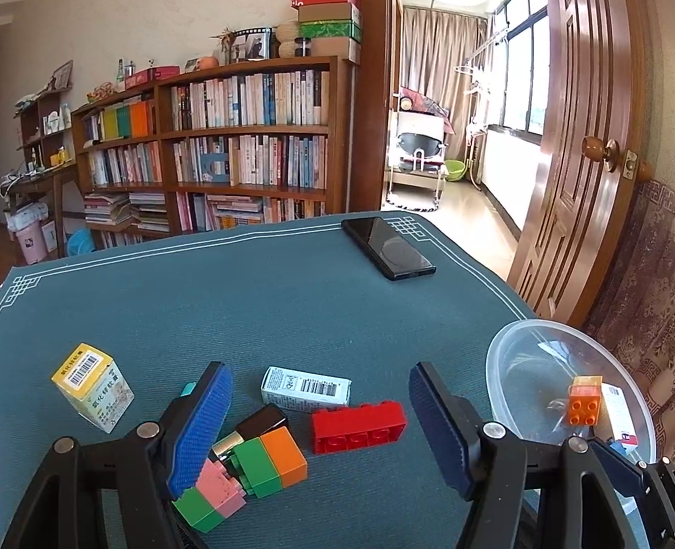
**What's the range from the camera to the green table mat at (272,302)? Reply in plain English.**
From where the picture was taken, the green table mat at (272,302) is about 33.8 centimetres away.

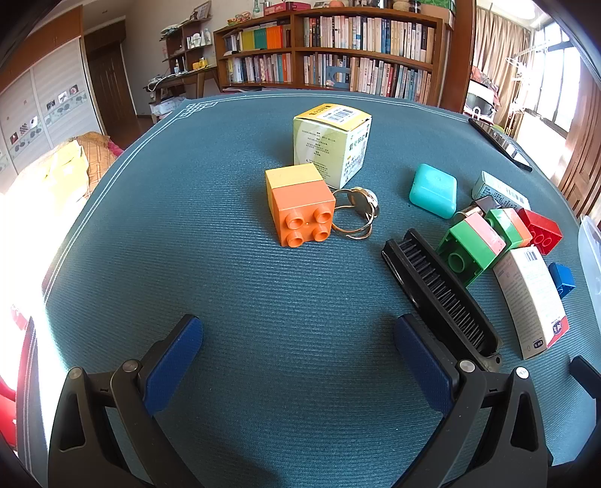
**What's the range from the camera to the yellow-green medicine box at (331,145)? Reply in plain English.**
From where the picture was taken, the yellow-green medicine box at (331,145) is about 14.3 centimetres away.

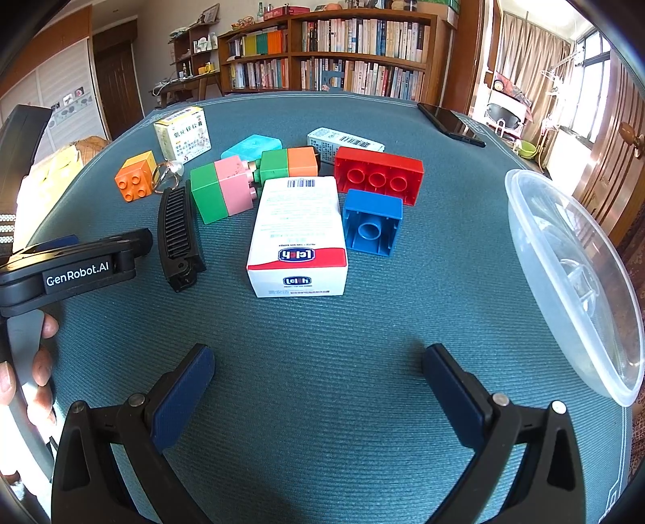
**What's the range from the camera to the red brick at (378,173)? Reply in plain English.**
From where the picture was taken, the red brick at (378,173) is about 16.0 centimetres away.

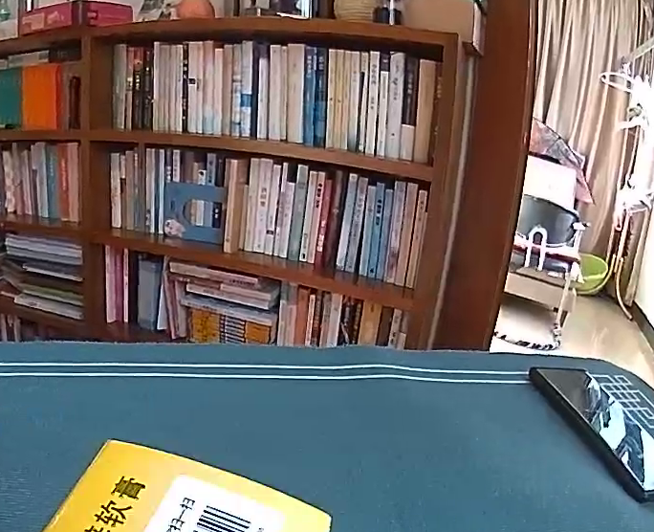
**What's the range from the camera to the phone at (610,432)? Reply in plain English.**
From where the picture was taken, the phone at (610,432) is about 41.3 centimetres away.

